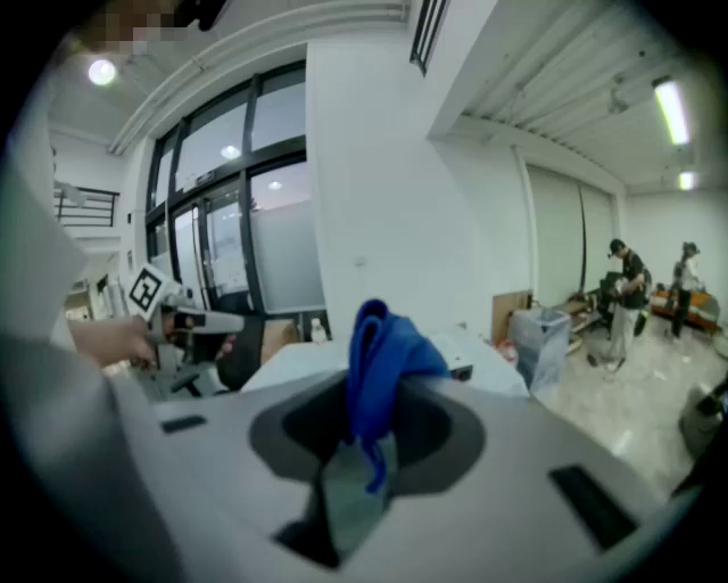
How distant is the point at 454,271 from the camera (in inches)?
60.84

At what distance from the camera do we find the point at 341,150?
4.560 feet

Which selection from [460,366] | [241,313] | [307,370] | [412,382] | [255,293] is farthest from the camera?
[255,293]

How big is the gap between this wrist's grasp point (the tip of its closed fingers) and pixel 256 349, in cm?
117.5

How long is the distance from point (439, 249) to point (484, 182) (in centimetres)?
90.1

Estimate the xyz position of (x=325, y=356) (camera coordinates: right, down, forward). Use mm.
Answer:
(-236, 394, 883)

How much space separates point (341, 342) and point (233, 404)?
1.046 metres

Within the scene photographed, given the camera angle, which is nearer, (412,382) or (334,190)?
(412,382)

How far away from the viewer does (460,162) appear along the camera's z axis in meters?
1.382

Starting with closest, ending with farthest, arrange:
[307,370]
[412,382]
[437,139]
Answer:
[412,382] < [307,370] < [437,139]

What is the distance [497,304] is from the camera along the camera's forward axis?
1584 mm

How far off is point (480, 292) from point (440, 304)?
46.0 centimetres

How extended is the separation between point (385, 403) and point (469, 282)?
5.838 feet

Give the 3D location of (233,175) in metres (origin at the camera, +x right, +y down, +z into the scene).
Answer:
(-1.762, -1.428, 1.654)

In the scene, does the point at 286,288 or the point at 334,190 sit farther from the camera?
the point at 286,288

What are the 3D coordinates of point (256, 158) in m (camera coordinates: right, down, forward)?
(-1.387, -1.563, 1.597)

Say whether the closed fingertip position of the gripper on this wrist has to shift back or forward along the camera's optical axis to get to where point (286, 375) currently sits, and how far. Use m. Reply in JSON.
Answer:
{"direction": "forward", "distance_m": 0.618}

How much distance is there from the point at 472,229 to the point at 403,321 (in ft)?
5.884

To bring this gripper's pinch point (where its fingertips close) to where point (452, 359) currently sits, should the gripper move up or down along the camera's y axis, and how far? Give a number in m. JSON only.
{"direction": "down", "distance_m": 0.226}

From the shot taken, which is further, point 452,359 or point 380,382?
point 452,359

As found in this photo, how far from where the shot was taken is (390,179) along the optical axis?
1.428m

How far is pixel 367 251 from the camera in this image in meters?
1.531

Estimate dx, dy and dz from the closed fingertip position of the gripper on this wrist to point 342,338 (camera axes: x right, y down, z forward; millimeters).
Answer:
(-251, 480, 1543)

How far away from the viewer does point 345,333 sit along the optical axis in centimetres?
164.3

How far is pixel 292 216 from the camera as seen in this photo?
1816mm

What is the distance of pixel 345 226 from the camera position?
4.921ft

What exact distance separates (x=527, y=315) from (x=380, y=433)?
6.819ft
